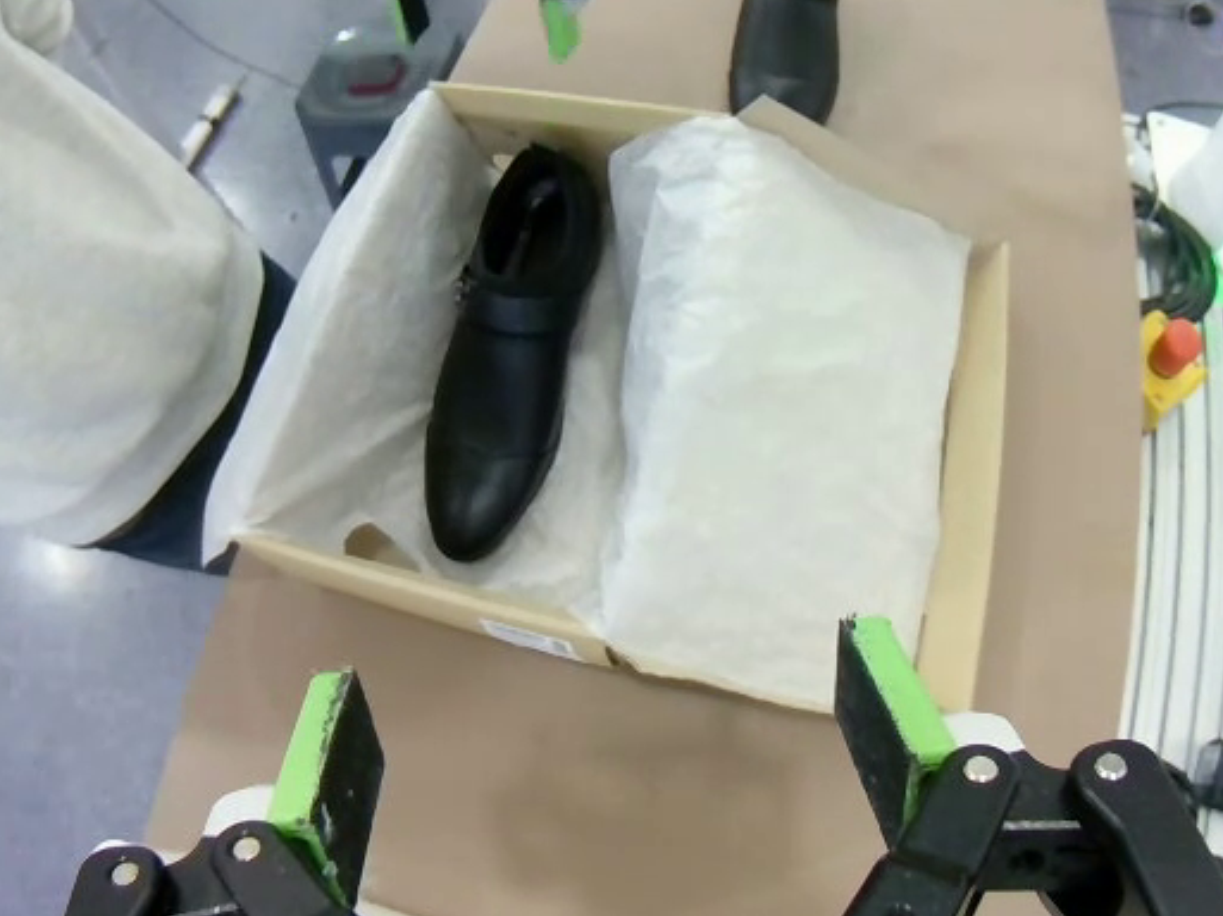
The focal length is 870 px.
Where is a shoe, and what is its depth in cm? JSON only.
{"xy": [504, 354], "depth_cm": 52.3}
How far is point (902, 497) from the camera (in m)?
0.507
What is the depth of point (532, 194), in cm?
56.9
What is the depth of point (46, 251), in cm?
48.4
